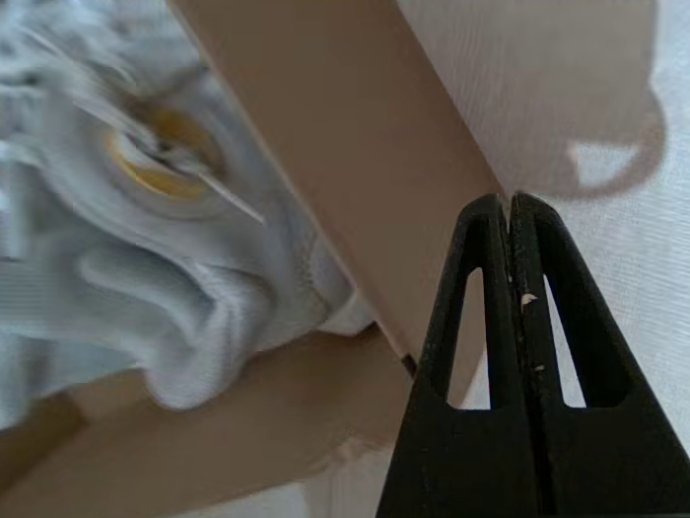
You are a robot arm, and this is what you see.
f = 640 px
Distance of the surface at column 304, row 158 from camera < 8.9 inches?

yes

Estimate, in the real 3D scene, the distance from the surface at column 304, row 158 to the surface at column 73, row 110.

4.5 inches

From where the camera stands, is the surface at column 551, row 69 or the surface at column 86, row 354 closer?

the surface at column 551, row 69

What is the depth value of the surface at column 73, row 110?

9.0 inches

Roughly how much farther back than the surface at column 285, row 69 is the surface at column 291, row 503?

10.1 inches

Can you estimate how far the surface at column 551, row 69 is from the surface at column 86, row 354?

9.1 inches

